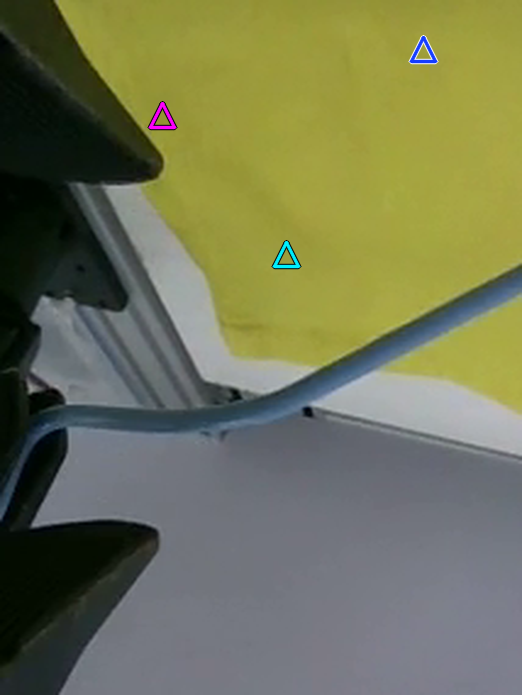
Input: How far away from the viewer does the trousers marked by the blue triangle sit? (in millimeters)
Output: 310 millimetres
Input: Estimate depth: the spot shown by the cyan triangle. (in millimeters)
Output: 442 millimetres
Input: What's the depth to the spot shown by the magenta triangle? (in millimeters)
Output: 386 millimetres
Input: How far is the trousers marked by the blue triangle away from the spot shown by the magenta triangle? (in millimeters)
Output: 119 millimetres
